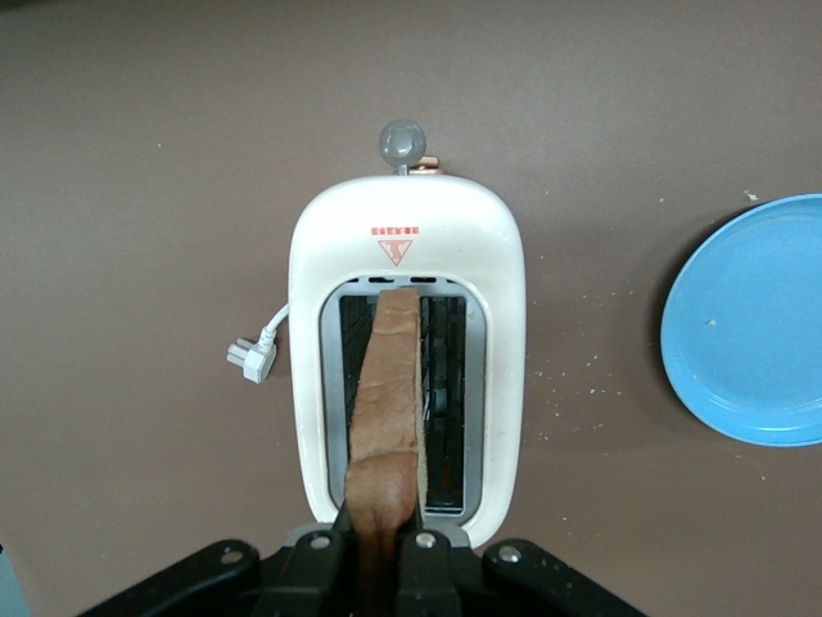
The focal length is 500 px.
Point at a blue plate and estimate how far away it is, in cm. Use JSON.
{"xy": [743, 307], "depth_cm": 39.2}
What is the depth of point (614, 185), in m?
0.39
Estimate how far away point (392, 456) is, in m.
0.13
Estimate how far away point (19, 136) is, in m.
0.42
